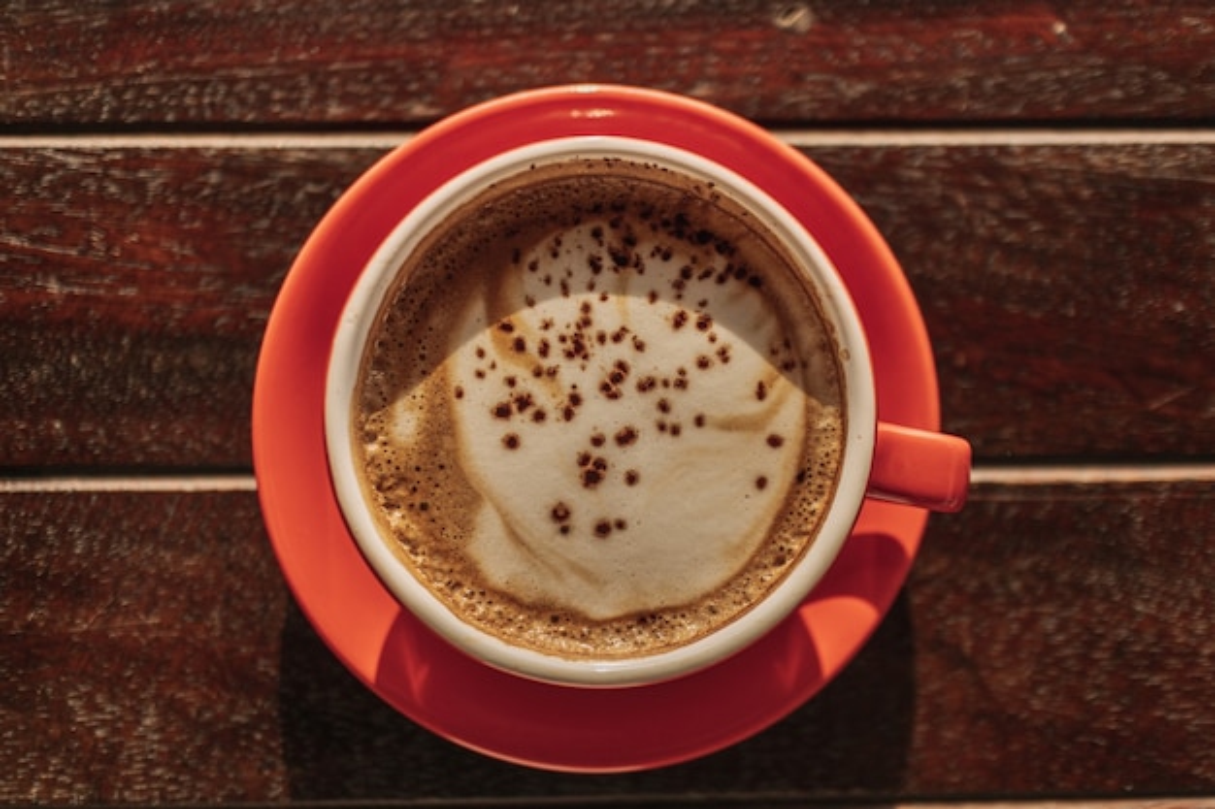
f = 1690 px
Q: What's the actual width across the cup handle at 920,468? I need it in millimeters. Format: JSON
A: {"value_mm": 15}
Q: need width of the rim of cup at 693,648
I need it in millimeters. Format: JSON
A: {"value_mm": 107}
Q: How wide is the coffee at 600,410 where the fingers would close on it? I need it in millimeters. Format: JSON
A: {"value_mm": 98}
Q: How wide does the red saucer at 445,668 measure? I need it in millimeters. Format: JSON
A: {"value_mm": 142}
